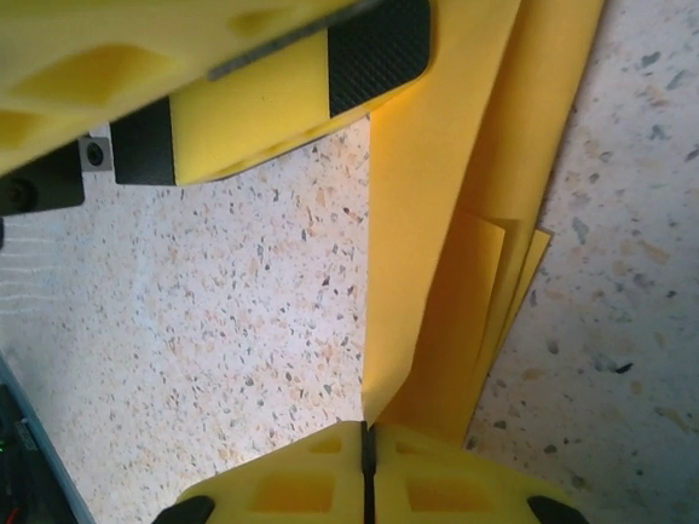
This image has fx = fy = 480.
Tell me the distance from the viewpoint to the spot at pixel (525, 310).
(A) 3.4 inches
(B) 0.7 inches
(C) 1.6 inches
(A) 3.4 inches
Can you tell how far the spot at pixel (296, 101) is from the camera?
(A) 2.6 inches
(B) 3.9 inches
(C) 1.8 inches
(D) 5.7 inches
(B) 3.9 inches
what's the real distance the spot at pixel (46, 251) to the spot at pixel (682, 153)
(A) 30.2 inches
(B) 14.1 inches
(B) 14.1 inches
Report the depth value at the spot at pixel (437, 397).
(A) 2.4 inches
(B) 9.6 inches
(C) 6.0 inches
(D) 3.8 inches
(D) 3.8 inches
